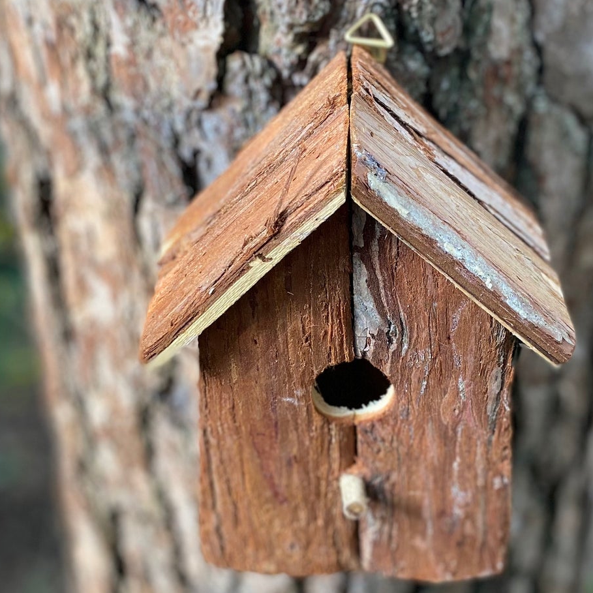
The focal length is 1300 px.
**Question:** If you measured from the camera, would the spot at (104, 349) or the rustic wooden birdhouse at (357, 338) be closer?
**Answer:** the rustic wooden birdhouse at (357, 338)

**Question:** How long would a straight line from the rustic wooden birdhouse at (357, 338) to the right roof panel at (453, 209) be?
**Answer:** 2.5 inches

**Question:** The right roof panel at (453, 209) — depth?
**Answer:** 17.6 inches

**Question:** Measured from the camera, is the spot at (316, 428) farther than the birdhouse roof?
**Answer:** yes

